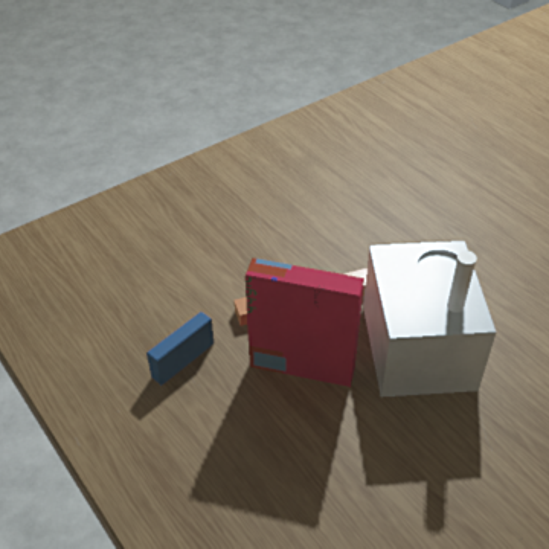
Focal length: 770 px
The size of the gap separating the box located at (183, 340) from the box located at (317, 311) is 33 mm.
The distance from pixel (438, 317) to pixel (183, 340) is 188 mm.
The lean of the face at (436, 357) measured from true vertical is 0 degrees.
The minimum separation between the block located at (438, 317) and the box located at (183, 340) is 124 mm.
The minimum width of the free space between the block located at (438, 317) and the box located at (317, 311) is 16 mm.
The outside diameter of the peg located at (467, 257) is 13 mm.
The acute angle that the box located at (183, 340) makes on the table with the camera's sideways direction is 47 degrees.
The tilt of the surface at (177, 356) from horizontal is 89 degrees.
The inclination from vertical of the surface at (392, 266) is 90 degrees.
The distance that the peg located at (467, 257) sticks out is 49 mm.
